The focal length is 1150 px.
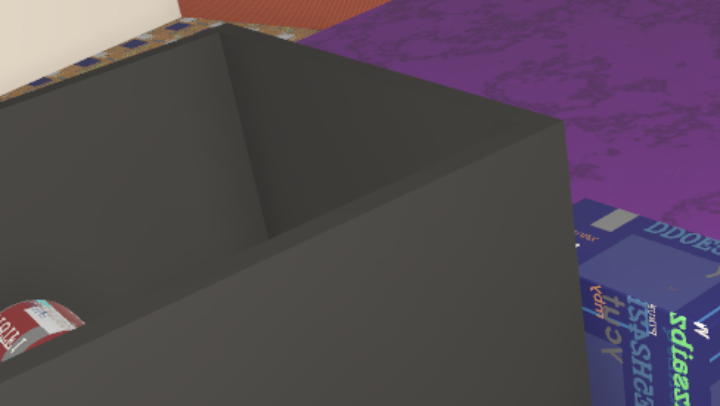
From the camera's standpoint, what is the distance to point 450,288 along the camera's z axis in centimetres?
47.8

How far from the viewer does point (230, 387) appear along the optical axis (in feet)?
1.401

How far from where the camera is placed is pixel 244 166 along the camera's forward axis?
0.743 meters

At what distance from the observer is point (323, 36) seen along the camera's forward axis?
1262 mm

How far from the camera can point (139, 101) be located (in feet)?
2.266

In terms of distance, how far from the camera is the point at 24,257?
2.212ft

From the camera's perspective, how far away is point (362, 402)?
1.530 feet

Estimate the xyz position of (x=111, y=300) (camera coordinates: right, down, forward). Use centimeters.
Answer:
(-15.4, 6.0, 71.4)

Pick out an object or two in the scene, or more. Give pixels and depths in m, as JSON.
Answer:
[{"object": "box", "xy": [685, 331], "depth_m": 0.506}]

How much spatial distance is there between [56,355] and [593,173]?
0.530 meters

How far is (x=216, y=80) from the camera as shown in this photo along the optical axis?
71.6cm

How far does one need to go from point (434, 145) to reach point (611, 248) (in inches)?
4.08

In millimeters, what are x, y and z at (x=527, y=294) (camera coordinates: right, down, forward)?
(74, 40, 506)
